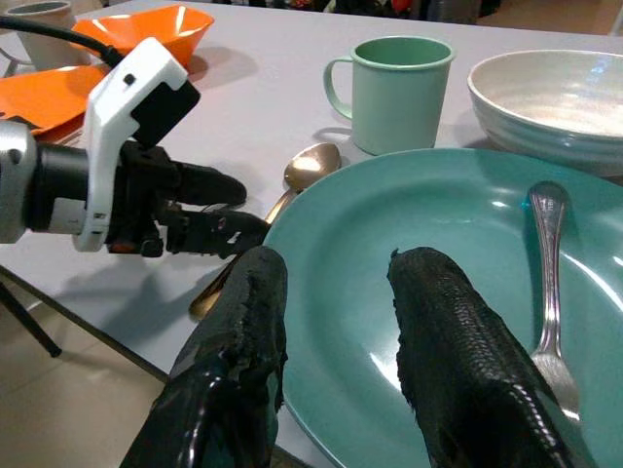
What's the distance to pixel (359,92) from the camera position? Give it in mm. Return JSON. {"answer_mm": 306}
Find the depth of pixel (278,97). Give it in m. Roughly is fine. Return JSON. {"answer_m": 0.45}
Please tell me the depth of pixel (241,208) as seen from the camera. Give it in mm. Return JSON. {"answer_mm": 294}
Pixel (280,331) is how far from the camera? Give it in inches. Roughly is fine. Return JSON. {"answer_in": 3}
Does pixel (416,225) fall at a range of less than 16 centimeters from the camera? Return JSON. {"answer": false}
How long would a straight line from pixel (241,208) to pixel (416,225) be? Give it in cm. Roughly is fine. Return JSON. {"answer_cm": 13}
